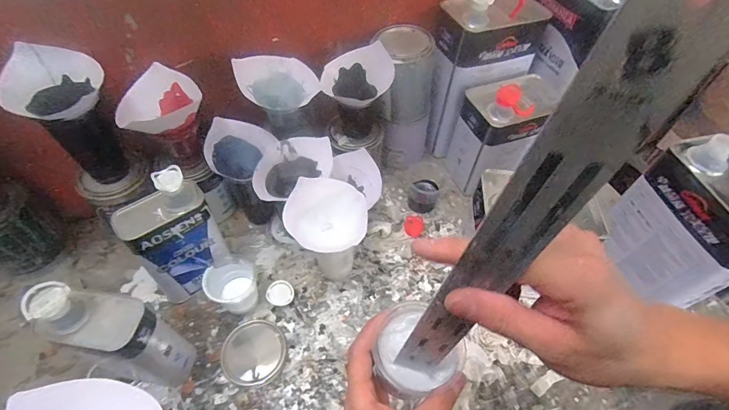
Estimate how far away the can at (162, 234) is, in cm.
57.5
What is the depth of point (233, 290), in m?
0.56
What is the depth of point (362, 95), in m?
0.61
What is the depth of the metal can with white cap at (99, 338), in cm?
48.6
